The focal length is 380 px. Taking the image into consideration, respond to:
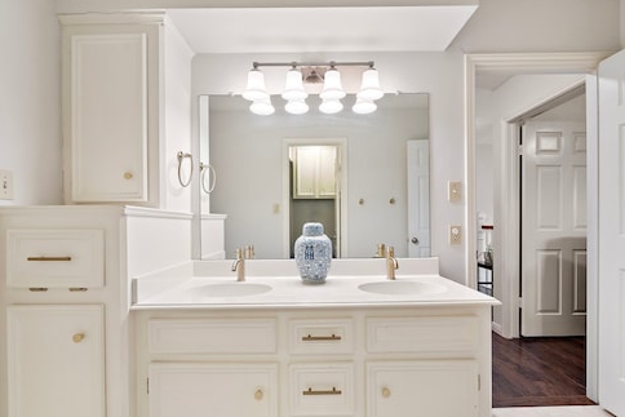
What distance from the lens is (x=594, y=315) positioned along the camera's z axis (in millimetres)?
2125

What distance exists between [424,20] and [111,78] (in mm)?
1444

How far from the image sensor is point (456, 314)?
4.62 feet

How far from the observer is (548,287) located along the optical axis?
3.32 meters

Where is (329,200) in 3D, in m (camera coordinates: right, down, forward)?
(0.10, -0.04, 2.04)

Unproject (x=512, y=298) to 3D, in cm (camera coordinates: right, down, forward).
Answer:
(178, 81, 330)

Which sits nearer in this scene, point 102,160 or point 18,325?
point 18,325

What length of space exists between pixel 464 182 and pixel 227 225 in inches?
51.1

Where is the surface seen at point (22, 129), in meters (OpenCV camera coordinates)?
(-1.15, -0.31, 1.53)

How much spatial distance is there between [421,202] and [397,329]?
85 centimetres

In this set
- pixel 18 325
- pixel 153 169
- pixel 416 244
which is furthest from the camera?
pixel 416 244

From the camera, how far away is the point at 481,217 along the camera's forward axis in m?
5.80

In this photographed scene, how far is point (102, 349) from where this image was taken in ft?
4.43

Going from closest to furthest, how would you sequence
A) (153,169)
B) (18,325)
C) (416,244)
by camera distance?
(18,325)
(153,169)
(416,244)

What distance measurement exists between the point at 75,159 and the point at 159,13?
2.46 feet

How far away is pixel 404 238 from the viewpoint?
6.64 feet

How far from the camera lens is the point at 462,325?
1405mm

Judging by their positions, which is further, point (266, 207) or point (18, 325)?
point (266, 207)

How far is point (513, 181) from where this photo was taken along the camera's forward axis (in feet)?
10.9

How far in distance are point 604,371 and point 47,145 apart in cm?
304

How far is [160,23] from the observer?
1.74 meters

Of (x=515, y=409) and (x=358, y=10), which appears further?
(x=515, y=409)

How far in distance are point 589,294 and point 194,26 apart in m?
2.61
